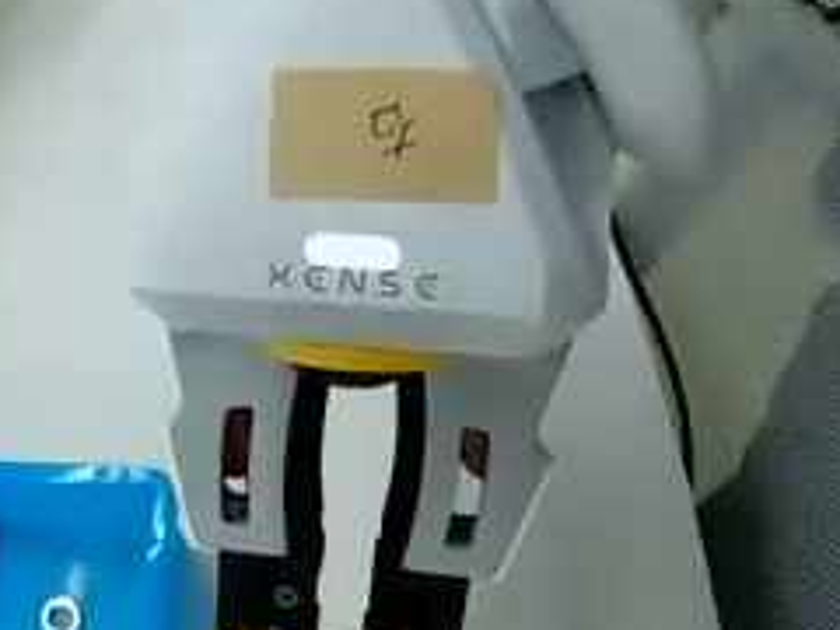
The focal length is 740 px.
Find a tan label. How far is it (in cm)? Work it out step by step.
Location: (411, 138)
Opposite edges: (271, 136), (495, 136)
Size in the image = 495 - 271 = 224 px
Actual size ~ 2.6 cm
Depth = focal length * actual size / size in the image = 740 * 2.6 / 224 = 8.6 cm
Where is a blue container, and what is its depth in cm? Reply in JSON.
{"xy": [36, 593], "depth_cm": 28.8}
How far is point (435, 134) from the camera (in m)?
0.081
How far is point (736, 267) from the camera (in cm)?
35.1
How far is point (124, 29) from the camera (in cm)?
58.0
